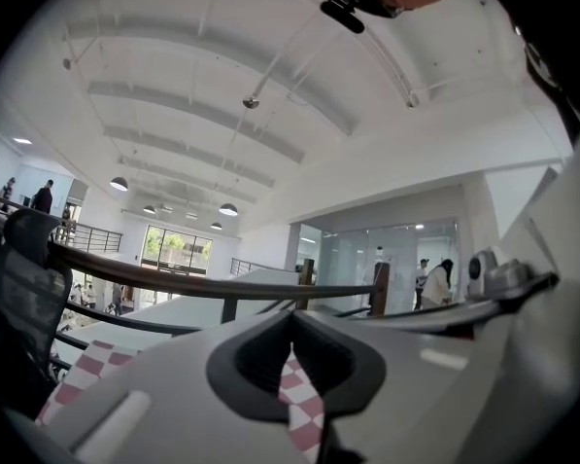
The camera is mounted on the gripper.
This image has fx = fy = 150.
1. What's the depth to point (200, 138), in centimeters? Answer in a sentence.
The distance between the lens and point (200, 138) is 282.4cm.
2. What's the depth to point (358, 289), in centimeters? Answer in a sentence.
The distance between the lens and point (358, 289) is 116.2cm.
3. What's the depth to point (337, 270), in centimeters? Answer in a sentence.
The distance between the lens and point (337, 270) is 426.2cm.
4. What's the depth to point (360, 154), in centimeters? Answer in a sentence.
The distance between the lens and point (360, 154) is 205.2cm.
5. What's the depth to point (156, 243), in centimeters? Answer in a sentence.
The distance between the lens and point (156, 243) is 384.6cm.
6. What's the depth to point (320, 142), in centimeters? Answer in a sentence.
The distance between the lens and point (320, 142) is 283.3cm.
